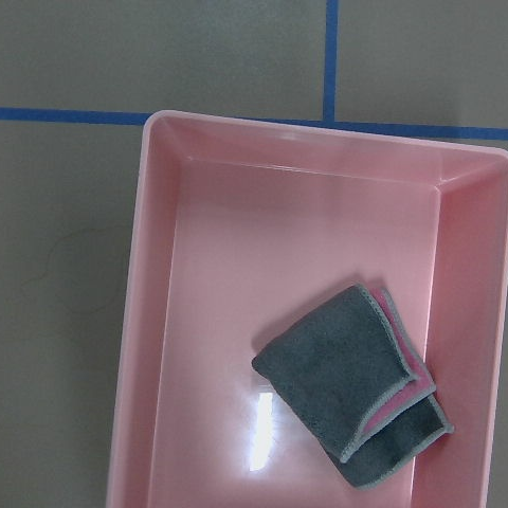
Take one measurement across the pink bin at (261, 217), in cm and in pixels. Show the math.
Real size ≈ 24.7 cm
Opposite edges: (126, 308), (500, 344)
Size in the image = √((500 − 126)² + (344 − 308)²) = 376 px
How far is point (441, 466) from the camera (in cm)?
38.0
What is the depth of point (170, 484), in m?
0.411
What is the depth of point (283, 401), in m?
0.416
